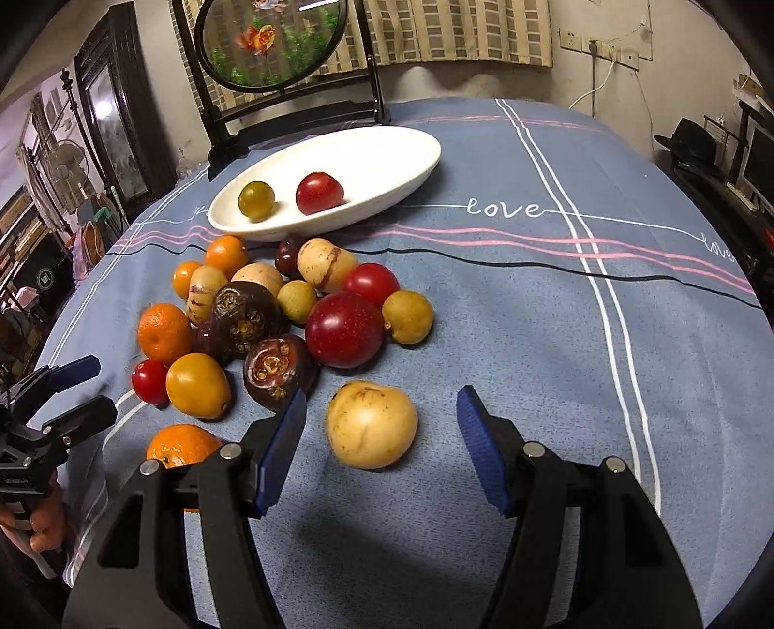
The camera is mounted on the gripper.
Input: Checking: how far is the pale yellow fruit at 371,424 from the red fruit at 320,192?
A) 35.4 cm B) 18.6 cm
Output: B
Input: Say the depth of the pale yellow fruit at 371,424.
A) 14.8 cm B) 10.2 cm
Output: B
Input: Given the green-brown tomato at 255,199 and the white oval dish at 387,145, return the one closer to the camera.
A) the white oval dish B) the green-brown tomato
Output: B
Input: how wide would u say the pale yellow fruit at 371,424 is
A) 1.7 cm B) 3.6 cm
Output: B
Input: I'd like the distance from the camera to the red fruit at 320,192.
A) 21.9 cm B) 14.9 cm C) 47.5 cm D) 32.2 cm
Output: A
